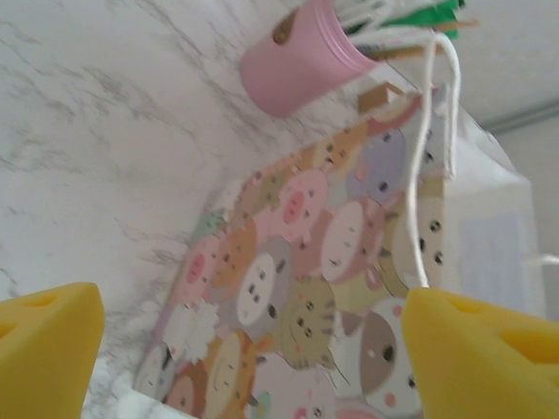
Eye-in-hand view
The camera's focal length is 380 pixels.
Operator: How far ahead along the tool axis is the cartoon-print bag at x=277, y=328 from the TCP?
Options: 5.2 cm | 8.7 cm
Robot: 8.7 cm
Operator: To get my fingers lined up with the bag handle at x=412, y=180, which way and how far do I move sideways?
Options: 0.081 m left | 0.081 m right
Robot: 0.081 m right
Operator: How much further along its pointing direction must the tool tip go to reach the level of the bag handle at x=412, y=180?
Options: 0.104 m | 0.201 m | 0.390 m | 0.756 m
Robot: 0.104 m
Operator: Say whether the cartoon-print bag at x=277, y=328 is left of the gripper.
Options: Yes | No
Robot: No
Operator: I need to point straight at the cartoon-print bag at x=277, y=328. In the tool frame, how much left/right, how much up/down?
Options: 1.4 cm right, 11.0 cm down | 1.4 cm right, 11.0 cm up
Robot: 1.4 cm right, 11.0 cm down
